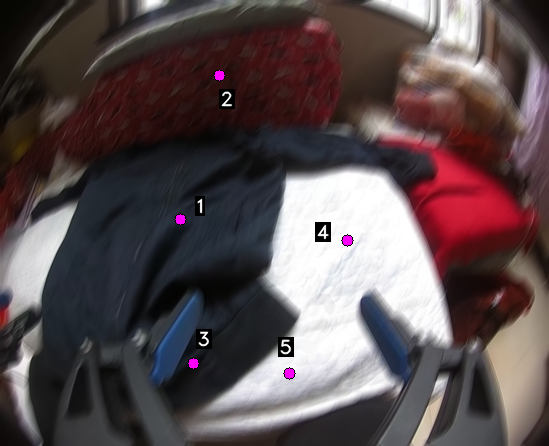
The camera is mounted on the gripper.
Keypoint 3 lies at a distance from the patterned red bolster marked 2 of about 60.0 centimeters.
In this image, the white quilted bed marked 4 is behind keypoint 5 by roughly 8.9 centimeters.
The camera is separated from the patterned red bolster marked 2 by 41.9 centimeters.
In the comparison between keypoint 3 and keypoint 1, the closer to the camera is keypoint 3.
